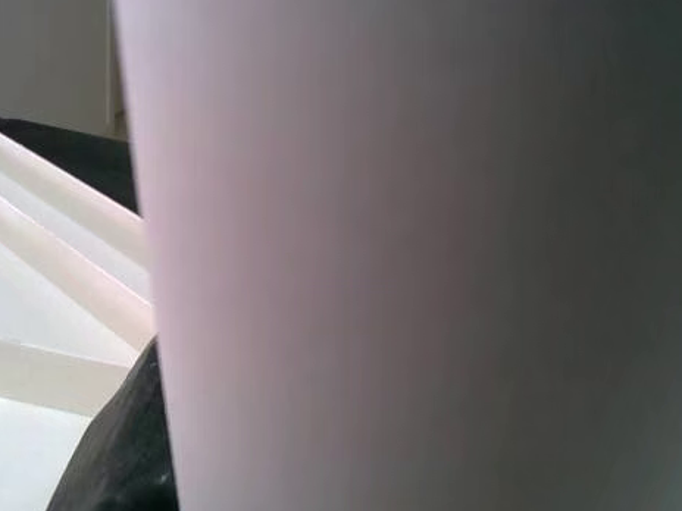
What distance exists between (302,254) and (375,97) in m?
0.015

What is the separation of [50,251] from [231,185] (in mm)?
299

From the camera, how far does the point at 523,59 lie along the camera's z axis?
45 millimetres

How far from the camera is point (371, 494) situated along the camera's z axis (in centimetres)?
6.0

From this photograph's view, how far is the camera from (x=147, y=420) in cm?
6.9

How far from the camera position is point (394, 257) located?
0.171 ft

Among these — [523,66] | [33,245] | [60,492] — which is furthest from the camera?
[33,245]

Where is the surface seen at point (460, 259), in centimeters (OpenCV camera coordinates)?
(1.0, 0.0, 5.2)

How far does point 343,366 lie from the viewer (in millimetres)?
56

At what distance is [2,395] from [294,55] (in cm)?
23.1

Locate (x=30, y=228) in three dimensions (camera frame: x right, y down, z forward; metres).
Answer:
(-0.177, -0.016, 0.325)

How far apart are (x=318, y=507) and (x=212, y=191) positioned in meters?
0.034

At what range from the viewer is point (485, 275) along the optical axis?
5.2cm

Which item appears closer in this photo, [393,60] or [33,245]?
[393,60]

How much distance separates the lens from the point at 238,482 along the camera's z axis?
2.46 inches

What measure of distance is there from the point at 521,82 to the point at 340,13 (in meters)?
0.015

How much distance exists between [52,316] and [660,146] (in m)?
0.282

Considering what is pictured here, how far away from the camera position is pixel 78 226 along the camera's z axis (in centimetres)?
35.2

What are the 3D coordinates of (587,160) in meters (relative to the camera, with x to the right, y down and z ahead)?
(0.020, -0.008, 0.048)

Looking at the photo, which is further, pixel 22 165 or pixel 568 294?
pixel 22 165

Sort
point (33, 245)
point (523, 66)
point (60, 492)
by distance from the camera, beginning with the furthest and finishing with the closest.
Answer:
point (33, 245) → point (60, 492) → point (523, 66)

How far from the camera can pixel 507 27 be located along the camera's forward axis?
0.147ft

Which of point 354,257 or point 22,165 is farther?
point 22,165
